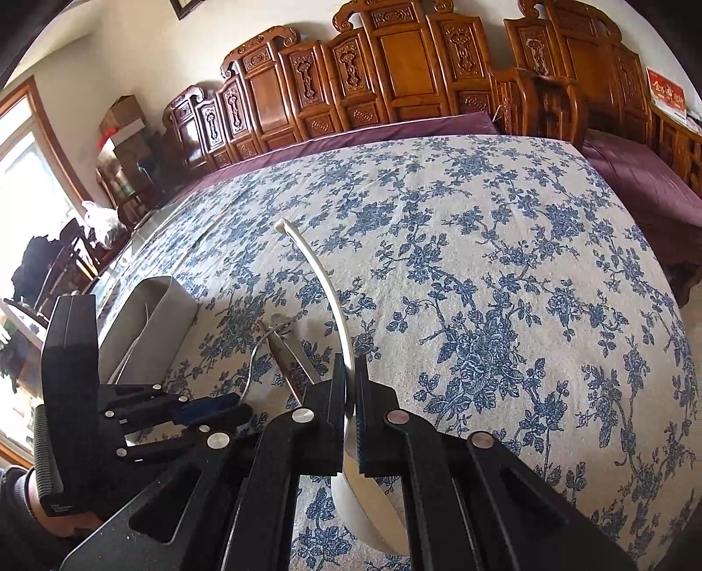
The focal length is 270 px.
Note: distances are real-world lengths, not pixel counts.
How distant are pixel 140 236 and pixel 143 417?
0.890 metres

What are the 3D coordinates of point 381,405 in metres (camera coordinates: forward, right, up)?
(0.088, 0.011, -0.038)

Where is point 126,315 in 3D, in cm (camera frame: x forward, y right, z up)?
(29.1, -32.3, -2.7)

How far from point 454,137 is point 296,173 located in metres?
0.324

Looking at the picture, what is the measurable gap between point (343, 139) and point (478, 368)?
1.037 metres

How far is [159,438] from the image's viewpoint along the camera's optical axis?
196mm

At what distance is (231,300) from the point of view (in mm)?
296

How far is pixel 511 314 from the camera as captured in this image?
0.181m

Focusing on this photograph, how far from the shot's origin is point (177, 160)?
4.906 feet

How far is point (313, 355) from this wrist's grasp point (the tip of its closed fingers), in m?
0.091

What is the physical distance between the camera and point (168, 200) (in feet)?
4.774

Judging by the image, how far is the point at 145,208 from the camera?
1.421m

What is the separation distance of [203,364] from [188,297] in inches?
3.86

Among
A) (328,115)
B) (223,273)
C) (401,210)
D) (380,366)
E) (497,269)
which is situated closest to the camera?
(380,366)

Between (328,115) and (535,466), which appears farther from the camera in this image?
(328,115)

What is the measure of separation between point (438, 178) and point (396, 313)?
232mm

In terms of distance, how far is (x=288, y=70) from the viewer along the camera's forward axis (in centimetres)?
93.1

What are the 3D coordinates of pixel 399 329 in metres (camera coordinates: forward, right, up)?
(0.206, 0.039, -0.025)

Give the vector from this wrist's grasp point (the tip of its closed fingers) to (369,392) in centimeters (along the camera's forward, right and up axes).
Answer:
(-3.3, 0.6, 0.1)

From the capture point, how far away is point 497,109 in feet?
2.327

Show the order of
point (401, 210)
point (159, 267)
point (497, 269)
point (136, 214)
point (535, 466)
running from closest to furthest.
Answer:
point (535, 466)
point (497, 269)
point (401, 210)
point (159, 267)
point (136, 214)

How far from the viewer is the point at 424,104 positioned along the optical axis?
0.866 meters

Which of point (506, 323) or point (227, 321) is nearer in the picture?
point (506, 323)

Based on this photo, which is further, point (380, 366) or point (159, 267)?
point (159, 267)

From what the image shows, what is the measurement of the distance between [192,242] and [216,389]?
0.362m

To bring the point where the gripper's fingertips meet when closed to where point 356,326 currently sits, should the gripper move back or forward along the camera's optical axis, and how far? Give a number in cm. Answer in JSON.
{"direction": "forward", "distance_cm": 9.1}

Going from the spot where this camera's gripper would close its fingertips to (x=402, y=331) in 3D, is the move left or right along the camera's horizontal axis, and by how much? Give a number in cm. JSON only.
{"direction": "right", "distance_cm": 3.9}
